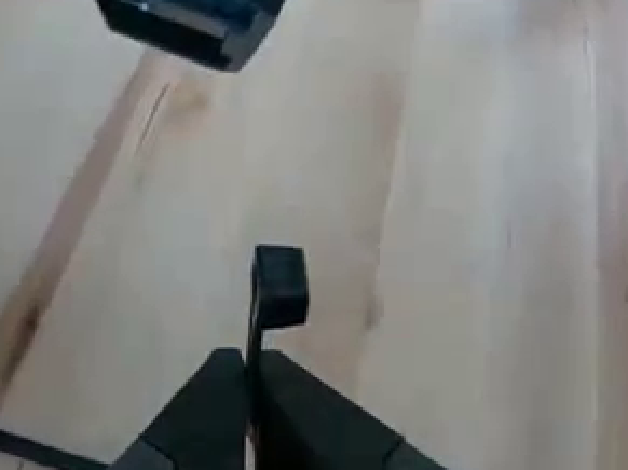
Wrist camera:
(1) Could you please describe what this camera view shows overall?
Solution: The view looks down on a pale wooden surface with visible grain and darker streaks. Black gripper fingers reach in from the bottom edge, with a small dark block-shaped piece at or just beyond their tips. Part of another dark, angular object is visible at the top left, cut off by the edge of the photo.
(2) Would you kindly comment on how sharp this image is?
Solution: The image is rather soft and slightly blurry, with little fine detail.
(3) distance from camera to the point near (279, 289), in meters?
Solution: 0.110 m
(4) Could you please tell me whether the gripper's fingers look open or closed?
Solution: The fingers appear to be closed or nearly closed, meeting near the bottom of the view.
(5) What's the camera depth reading for the point at (186, 404), in meters?
Solution: 0.081 m
